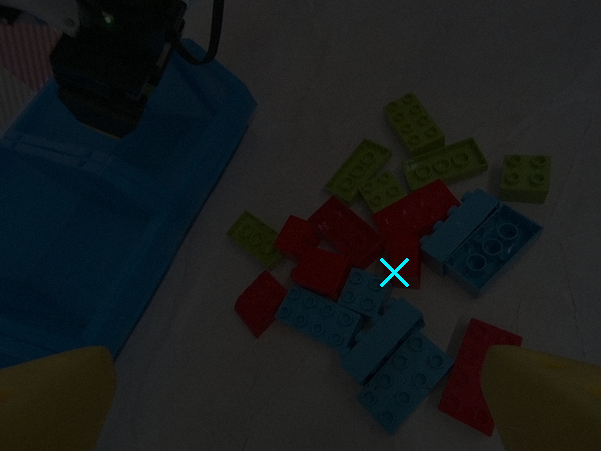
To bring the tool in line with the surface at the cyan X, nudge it right.
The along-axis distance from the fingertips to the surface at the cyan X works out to 15.7 cm.
